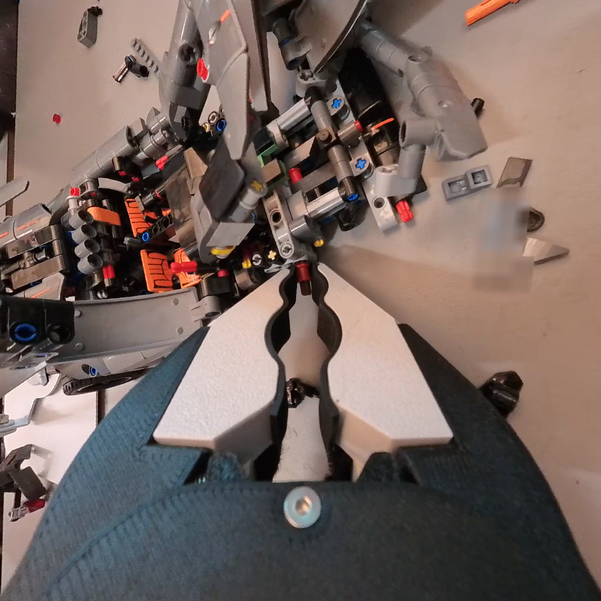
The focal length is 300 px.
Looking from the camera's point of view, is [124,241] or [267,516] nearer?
[267,516]

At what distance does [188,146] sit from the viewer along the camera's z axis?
14.5 cm

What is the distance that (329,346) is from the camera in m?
0.105

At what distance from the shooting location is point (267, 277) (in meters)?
0.142

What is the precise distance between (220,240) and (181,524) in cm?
8.8

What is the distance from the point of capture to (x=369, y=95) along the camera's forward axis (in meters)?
0.128

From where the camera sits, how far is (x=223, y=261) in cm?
13.6

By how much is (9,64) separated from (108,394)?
1.287 feet

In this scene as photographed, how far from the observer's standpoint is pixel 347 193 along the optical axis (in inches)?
4.87

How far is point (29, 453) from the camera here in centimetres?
27.0

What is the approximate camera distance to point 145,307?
0.431 ft

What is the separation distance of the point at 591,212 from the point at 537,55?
0.064 m

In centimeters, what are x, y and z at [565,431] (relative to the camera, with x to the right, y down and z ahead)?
(9.3, 4.6, 10.4)

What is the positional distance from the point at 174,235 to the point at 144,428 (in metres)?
0.116

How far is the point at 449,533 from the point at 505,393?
0.262ft

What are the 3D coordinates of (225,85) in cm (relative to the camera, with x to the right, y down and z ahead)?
(-2.0, -5.6, 7.9)

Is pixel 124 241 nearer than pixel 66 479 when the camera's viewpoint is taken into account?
No

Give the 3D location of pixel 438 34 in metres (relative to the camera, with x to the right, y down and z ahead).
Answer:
(0.060, -0.116, 0.129)

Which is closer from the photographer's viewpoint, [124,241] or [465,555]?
[465,555]

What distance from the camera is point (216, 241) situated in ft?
0.370

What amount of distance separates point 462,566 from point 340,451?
105 mm
